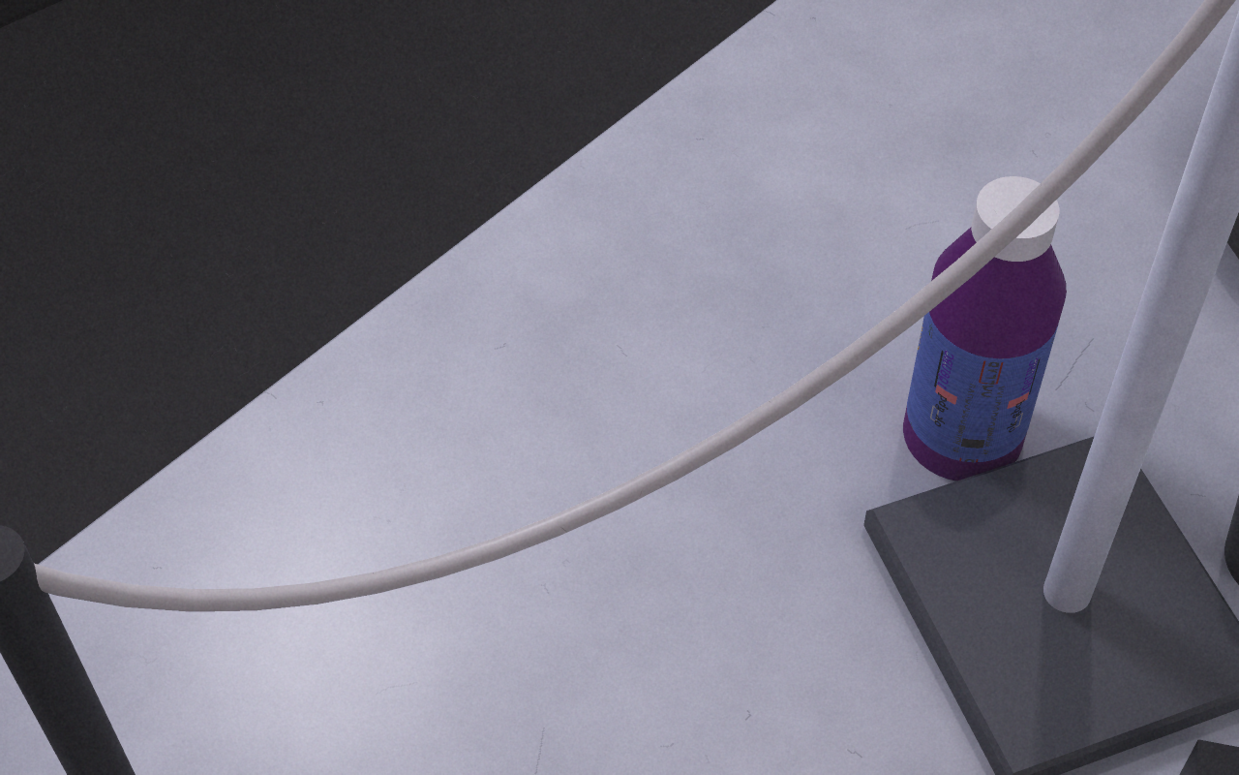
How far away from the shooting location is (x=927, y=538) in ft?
2.537

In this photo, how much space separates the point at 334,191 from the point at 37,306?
1.054ft

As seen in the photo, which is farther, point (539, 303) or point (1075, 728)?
point (539, 303)

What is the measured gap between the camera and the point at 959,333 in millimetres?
735

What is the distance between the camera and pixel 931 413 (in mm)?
782

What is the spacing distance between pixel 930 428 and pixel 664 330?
0.132 metres

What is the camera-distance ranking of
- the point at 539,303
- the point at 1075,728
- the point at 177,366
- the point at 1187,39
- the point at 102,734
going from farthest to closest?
the point at 177,366
the point at 539,303
the point at 1075,728
the point at 102,734
the point at 1187,39

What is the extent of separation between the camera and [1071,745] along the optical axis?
2.362 ft

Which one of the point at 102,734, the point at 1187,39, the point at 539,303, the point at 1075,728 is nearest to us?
the point at 1187,39

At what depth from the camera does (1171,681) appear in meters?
0.735

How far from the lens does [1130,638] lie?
0.746 m

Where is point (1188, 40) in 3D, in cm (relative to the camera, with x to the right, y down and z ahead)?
(14.8, -9.0, 50.5)

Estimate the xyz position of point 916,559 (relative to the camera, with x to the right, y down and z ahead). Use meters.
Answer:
(0.117, 0.068, 0.767)

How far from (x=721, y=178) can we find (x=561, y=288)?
98 millimetres

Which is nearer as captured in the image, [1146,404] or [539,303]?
[1146,404]

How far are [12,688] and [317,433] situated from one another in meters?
0.161

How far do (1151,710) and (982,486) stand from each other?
4.46 inches

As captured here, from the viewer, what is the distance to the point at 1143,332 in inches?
24.26

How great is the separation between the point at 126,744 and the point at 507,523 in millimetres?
173

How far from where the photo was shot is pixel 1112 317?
858mm

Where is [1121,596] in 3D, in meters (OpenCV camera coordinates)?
(0.196, 0.081, 0.757)

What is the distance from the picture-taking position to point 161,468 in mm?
1816

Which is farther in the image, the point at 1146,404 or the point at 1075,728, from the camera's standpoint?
the point at 1075,728
